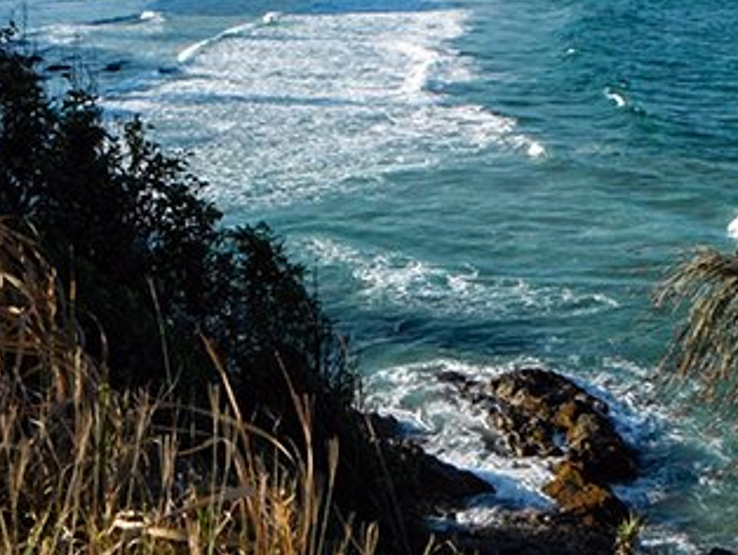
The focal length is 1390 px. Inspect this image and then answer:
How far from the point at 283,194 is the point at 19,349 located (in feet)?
61.8

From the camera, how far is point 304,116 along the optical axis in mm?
27975

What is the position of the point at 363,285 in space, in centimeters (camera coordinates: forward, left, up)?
(1728, 6, -10)

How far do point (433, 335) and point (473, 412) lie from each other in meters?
2.29

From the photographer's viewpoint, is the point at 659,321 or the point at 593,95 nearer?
the point at 659,321

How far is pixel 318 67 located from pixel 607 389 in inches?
825

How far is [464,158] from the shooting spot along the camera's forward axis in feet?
78.6

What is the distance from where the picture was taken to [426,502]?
35.4ft

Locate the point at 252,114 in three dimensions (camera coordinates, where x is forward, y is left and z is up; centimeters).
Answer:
(2811, 232, 329)

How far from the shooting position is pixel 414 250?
18793mm

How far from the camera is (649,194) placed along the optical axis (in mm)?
21568

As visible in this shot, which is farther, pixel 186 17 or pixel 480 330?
pixel 186 17

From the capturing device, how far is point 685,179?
22.4 metres

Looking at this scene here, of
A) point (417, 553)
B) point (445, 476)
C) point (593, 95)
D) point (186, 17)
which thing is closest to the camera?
point (417, 553)

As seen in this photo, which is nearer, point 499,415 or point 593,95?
point 499,415

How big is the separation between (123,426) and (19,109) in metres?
9.38

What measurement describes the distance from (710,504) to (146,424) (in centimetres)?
956

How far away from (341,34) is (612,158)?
53.9ft

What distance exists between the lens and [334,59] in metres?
34.6

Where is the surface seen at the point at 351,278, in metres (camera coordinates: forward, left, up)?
(17.56, 0.21, -0.01)

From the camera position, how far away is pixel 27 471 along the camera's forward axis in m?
2.96

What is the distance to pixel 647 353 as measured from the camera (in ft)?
49.0

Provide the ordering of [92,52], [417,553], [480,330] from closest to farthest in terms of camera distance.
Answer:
1. [417,553]
2. [480,330]
3. [92,52]
